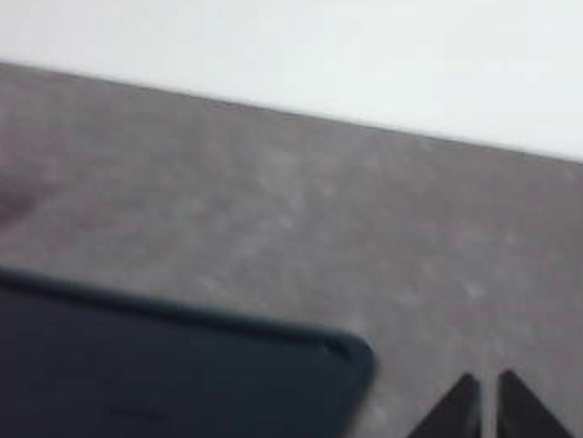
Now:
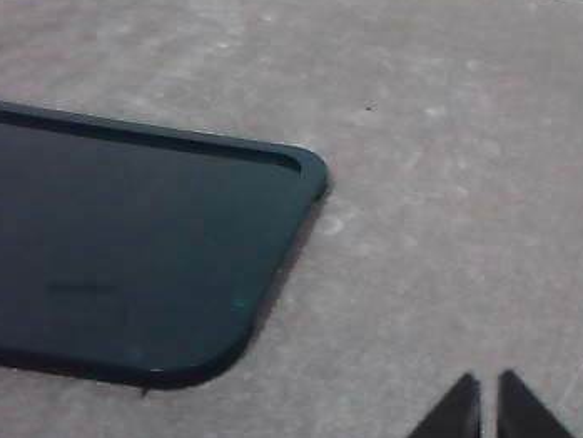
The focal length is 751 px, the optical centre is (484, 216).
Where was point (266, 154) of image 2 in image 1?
[319, 340]
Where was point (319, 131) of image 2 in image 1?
[369, 313]
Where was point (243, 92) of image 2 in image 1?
[301, 271]
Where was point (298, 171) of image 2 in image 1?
[346, 358]
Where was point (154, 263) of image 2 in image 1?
out of view
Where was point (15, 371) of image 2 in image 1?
out of view
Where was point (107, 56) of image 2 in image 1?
[183, 234]
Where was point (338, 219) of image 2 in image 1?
[381, 410]
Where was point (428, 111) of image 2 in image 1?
[469, 290]
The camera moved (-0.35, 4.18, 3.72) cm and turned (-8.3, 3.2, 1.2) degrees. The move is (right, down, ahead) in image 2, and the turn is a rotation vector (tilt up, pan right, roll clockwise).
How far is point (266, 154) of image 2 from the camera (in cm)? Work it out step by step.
Same point in image 1: (319, 340)
Lens distortion: small
With the camera's turn undone = (319, 340) rotated by (8.3, -3.2, -1.2) degrees = (278, 235)
Shift in y = 235 - 154 = 81 px
Pixels from centre = 235 - 216 = 19 px
Depth = (focal length * move down - pixels from centre * move ahead) / shift = (751 * 4.18 - 19 * 3.72) / 81 = (3139.18 - 70.68) / 81 = 3068.5 / 81 = 37.9 cm
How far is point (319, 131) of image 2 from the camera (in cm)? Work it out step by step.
Same point in image 1: (369, 313)
Lens distortion: small
With the camera's turn undone = (369, 313) rotated by (8.3, -3.2, -1.2) degrees = (328, 207)
Shift in y = 207 - 131 = 76 px
Pixels from centre = 207 - 216 = -9 px
Depth = (focal length * move down - pixels from centre * move ahead) / shift = (751 * 4.18 - (-9) * 3.72) / 76 = (3139.18 - (-33.48)) / 76 = 3172.66 / 76 = 41.7 cm
